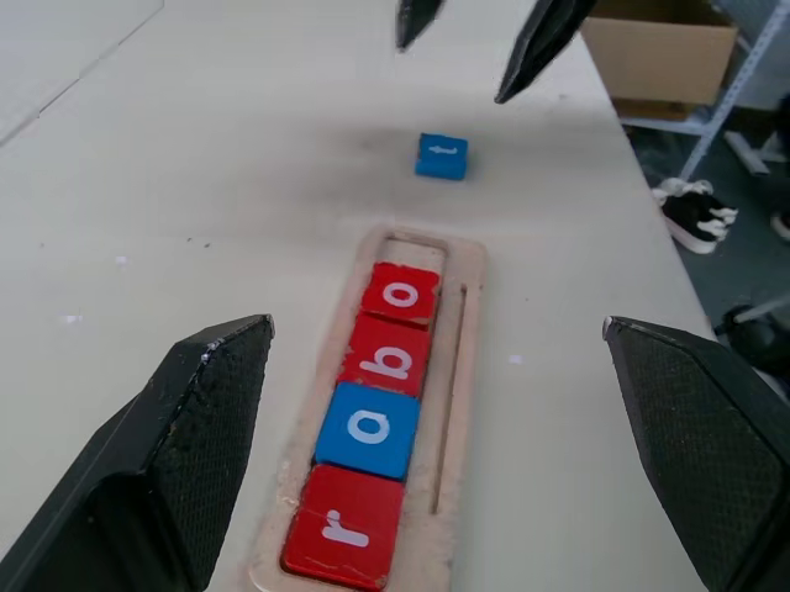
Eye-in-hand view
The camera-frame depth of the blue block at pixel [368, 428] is 172 millimeters.
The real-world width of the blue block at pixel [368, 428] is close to 32 millimeters.
